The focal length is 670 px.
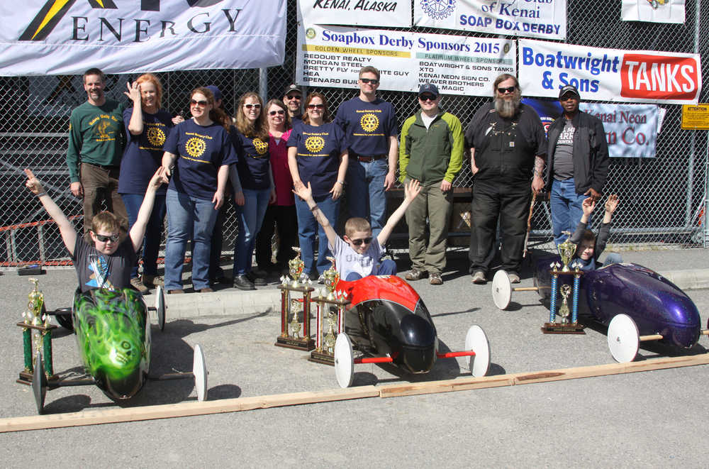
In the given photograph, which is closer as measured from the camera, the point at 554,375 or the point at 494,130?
the point at 554,375

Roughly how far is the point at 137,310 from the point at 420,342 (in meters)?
1.83

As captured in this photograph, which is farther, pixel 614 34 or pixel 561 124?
pixel 614 34

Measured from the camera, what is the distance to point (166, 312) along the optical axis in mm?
6035

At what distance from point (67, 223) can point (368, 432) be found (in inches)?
106

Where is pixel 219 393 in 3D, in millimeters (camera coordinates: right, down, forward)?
(-864, 1016, 4301)

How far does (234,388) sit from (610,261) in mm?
3683

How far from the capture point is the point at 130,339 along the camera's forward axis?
3988 mm

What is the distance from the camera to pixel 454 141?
7.65 meters

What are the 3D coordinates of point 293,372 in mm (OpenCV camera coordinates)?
(-426, 966, 4723)

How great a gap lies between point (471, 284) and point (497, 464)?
4514 mm

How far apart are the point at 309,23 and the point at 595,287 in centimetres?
497

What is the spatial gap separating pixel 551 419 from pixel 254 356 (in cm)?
223

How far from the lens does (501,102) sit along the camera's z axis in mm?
7566

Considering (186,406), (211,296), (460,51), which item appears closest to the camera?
(186,406)

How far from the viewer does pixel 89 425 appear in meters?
3.67

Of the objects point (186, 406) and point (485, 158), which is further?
point (485, 158)

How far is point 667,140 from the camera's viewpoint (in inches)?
440

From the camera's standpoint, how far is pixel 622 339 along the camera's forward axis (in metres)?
4.96

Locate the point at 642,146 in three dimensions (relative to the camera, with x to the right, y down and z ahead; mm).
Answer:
(4396, -1341, 10258)

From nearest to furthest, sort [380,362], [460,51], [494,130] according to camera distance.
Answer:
[380,362] → [494,130] → [460,51]

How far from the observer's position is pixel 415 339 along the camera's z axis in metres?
4.34

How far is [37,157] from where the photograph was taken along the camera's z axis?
9.95m
